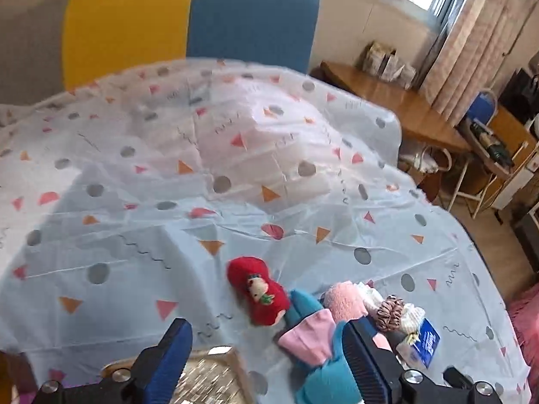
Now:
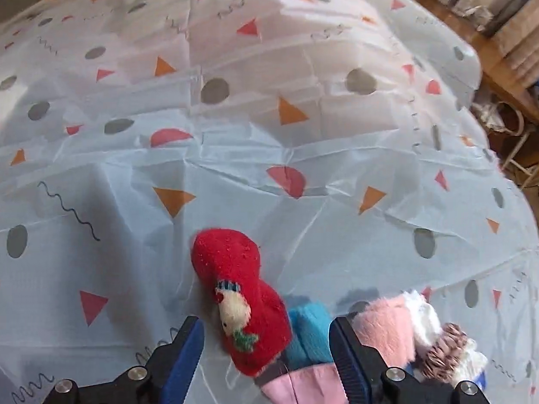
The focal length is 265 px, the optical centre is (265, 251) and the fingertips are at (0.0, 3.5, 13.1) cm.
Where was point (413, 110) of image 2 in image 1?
[341, 178]
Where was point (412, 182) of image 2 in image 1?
[346, 222]
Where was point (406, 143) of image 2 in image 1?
[339, 199]
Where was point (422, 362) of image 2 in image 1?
[374, 317]
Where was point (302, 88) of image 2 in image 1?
[274, 178]
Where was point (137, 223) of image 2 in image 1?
[193, 259]
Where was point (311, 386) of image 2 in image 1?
[307, 329]
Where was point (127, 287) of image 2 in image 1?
[192, 293]
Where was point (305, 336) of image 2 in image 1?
[297, 303]
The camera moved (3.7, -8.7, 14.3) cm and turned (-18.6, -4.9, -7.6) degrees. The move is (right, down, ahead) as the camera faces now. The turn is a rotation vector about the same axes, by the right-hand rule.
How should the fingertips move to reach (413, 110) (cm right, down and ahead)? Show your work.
In image 1: (341, 178)
Lens distortion: too large to triangulate
Depth by eye ≈ 21.0 cm
Right of the camera ≈ 15.0 cm
Down from the camera ≈ -14.4 cm
Offset = (right, down, depth) - fingertips = (15.0, -14.4, 21.0) - (0.0, 3.5, 13.1) = (15.0, -17.9, 7.9) cm
Would closing now pinch that exact spot? no
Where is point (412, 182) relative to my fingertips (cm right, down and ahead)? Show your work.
In image 1: (346, 222)
Lens distortion: too large to triangulate
Depth by eye ≈ 21.8 cm
Right of the camera ≈ 13.9 cm
Down from the camera ≈ -6.6 cm
Offset = (right, down, depth) - fingertips = (13.9, -6.6, 21.8) - (0.0, 3.5, 13.1) = (13.9, -10.1, 8.7) cm
Would closing now pinch that exact spot? no
